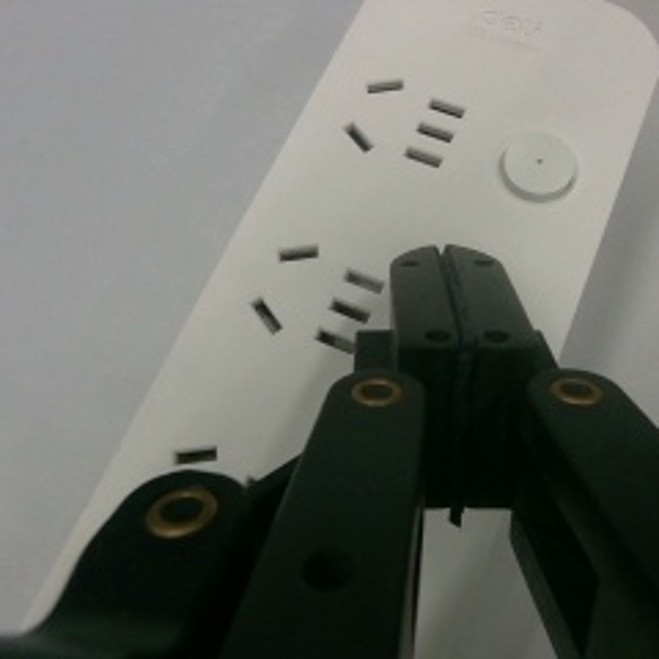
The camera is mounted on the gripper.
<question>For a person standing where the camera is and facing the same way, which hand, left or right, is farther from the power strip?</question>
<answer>Left</answer>
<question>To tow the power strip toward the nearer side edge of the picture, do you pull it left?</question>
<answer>No</answer>
